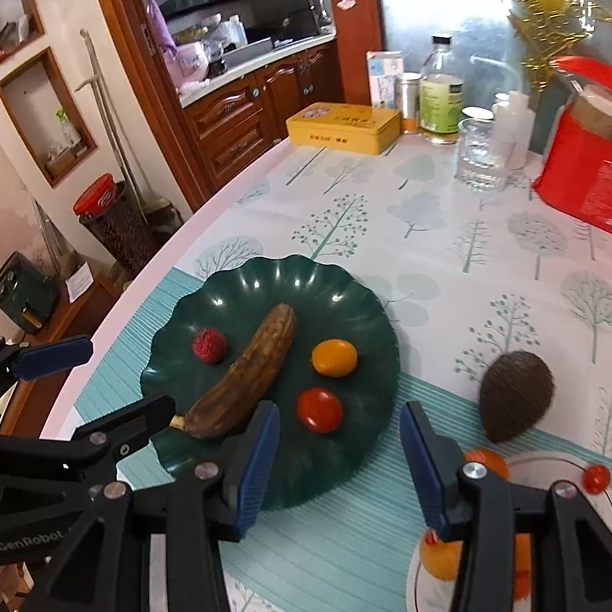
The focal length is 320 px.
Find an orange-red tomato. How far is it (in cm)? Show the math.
Position in the image: (318, 408)
Edge pixels: (301, 392), (337, 428)
Apparent size = sqrt((337 - 301)**2 + (428 - 392)**2) = 51 px
Actual size ~ 3.8 cm
Distance from the camera = focal length * actual size / apparent size = 320 * 3.8 / 51 = 23.8 cm
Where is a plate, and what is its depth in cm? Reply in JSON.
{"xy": [333, 306], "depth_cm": 30.1}
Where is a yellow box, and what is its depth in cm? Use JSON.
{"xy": [359, 129], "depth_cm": 43.2}
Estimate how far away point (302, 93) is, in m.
1.444
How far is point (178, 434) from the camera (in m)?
0.249
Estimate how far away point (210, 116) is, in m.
1.043
